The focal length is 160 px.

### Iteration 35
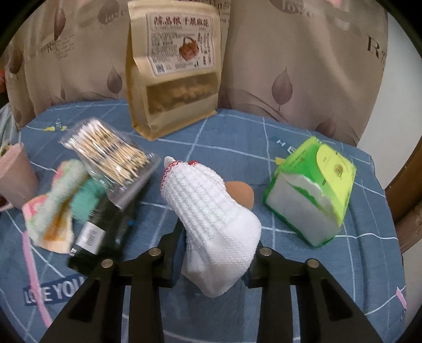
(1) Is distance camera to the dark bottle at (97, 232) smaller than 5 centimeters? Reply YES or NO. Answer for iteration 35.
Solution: NO
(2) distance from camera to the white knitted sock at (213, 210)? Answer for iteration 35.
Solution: 9.5 centimeters

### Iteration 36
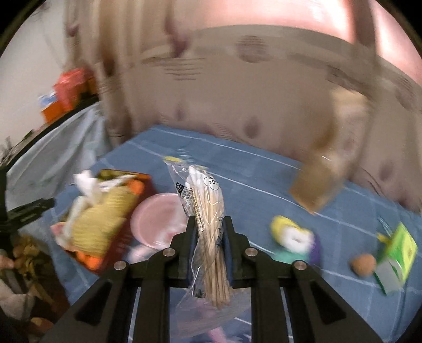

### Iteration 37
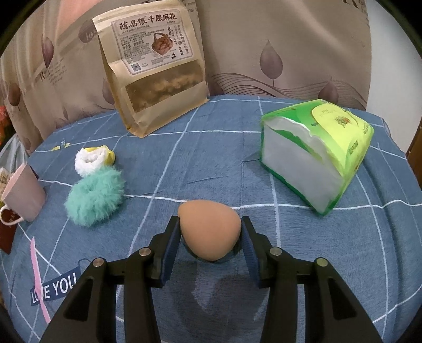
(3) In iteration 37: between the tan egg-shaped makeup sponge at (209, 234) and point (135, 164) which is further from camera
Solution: point (135, 164)
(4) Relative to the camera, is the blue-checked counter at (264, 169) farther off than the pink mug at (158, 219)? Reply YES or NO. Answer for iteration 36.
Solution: YES
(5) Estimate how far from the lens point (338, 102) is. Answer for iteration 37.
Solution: 26.7 centimeters
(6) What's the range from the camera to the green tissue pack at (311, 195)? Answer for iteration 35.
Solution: 12.9 centimeters
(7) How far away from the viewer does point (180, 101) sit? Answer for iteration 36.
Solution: 48.5 centimeters
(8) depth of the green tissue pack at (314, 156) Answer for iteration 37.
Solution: 10.1 centimeters
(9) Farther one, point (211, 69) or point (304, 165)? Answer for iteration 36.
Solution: point (211, 69)
